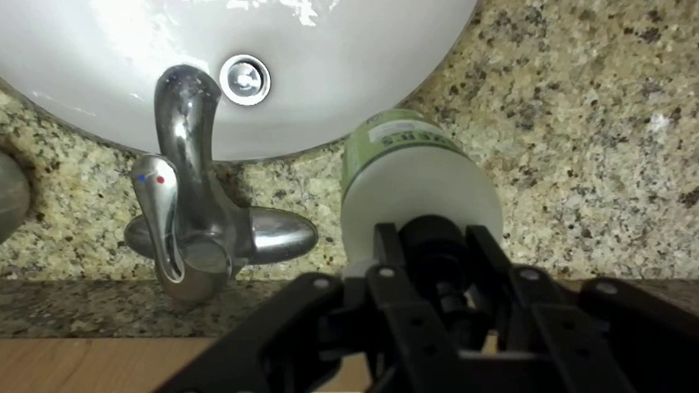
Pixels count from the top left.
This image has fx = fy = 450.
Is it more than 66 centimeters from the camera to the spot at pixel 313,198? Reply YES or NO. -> NO.
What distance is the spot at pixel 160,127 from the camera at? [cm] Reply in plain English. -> It's 28.4 centimeters away.
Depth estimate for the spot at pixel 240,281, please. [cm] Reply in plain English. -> The camera is 40.3 centimeters from the spot at pixel 240,281.
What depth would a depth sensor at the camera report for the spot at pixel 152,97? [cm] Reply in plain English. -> 35.4 centimeters.
